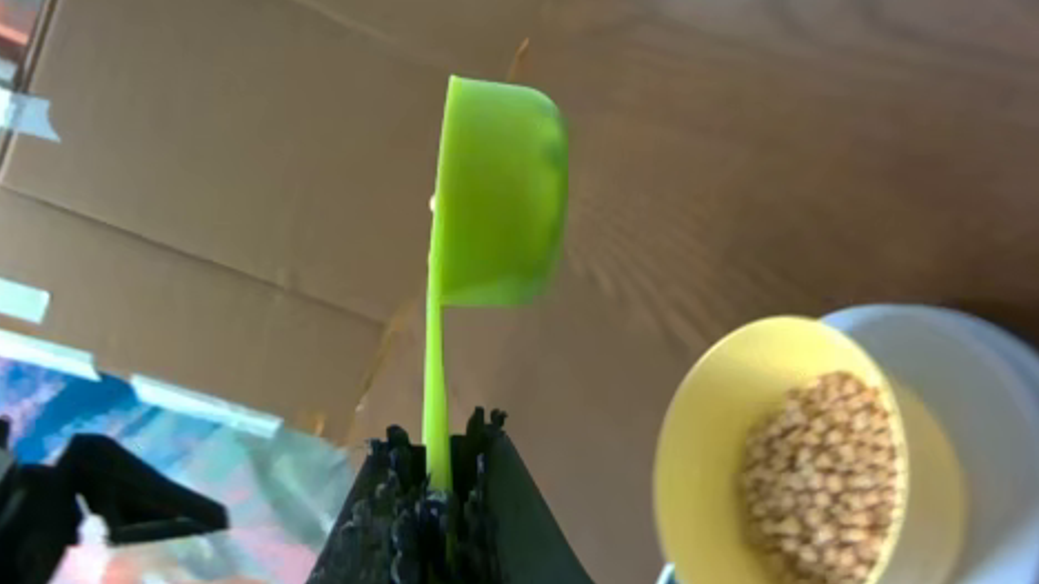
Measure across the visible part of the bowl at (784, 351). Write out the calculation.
Real span: about 11.7 cm
Edges: (652, 483), (958, 463)
Span in pixels = sqrt((958 - 652)^2 + (483 - 463)^2) = 307 px
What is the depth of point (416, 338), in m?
0.991
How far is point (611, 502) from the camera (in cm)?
48.0
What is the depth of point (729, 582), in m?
0.288
